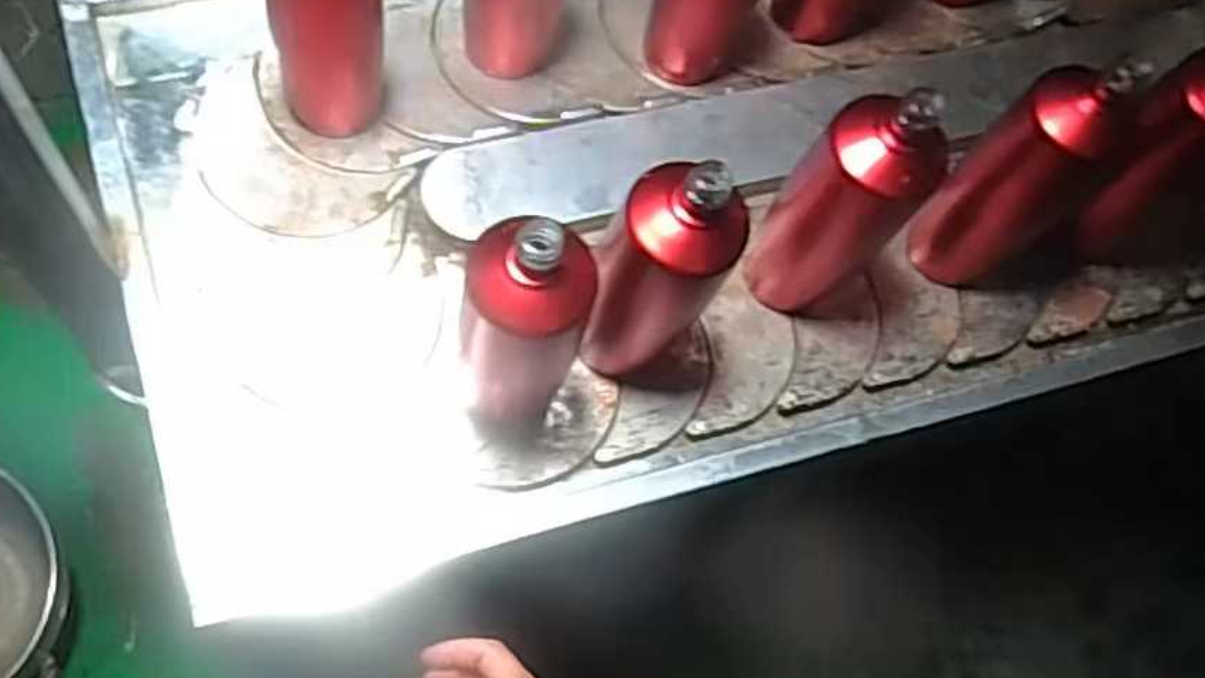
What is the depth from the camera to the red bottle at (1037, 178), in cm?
68.8
